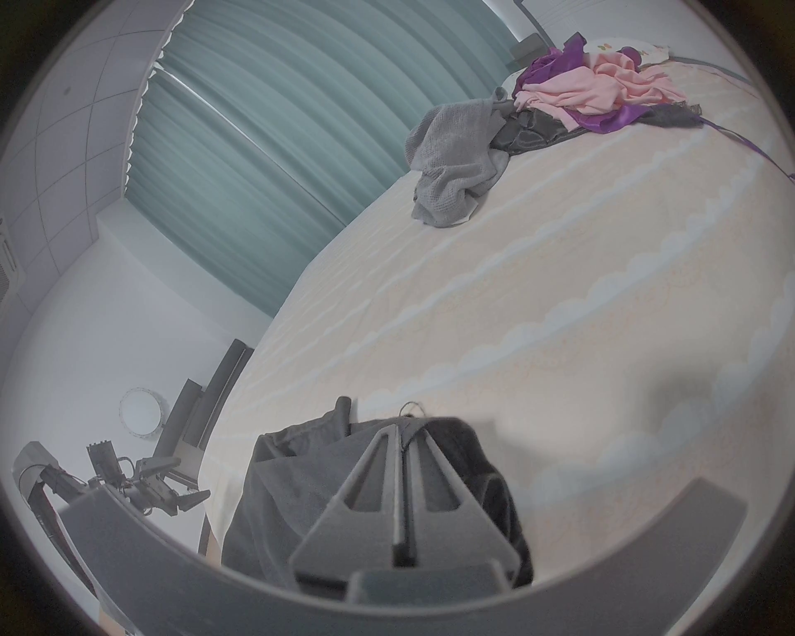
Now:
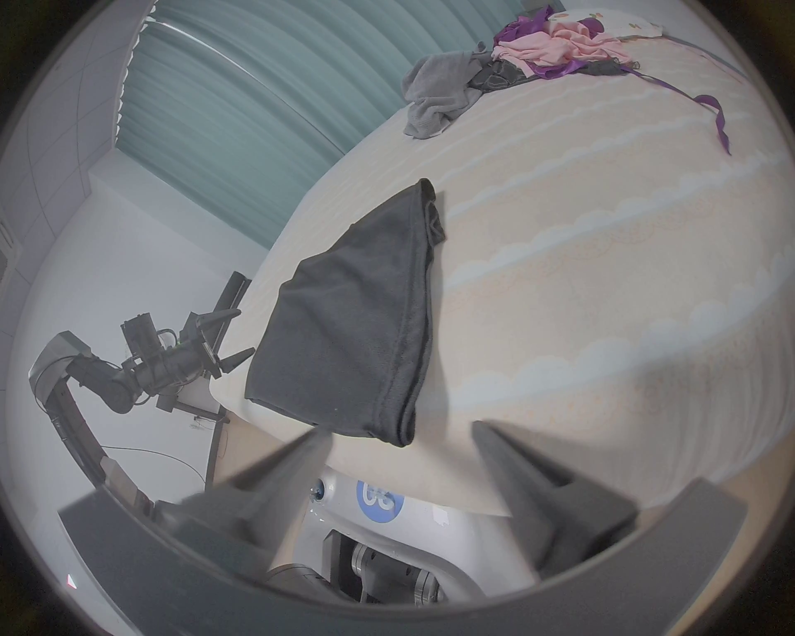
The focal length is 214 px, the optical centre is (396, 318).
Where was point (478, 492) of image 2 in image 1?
out of view
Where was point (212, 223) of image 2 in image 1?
[214, 287]
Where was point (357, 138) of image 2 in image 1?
[358, 208]
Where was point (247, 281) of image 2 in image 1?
[249, 350]
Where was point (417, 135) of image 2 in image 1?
[432, 222]
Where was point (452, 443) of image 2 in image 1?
out of view
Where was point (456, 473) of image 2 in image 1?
out of view
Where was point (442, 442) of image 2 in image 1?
out of view
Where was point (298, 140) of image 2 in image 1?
[299, 209]
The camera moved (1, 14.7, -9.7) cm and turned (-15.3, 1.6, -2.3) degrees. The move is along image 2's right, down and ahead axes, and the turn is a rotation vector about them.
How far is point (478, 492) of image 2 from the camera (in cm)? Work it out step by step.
Match in image 1: out of view, so can't triangulate
Depth ≈ 8.4 cm
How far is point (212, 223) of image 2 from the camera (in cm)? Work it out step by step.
Match in image 1: (214, 287)
Lens distortion: too large to triangulate
Depth ≈ 183.8 cm
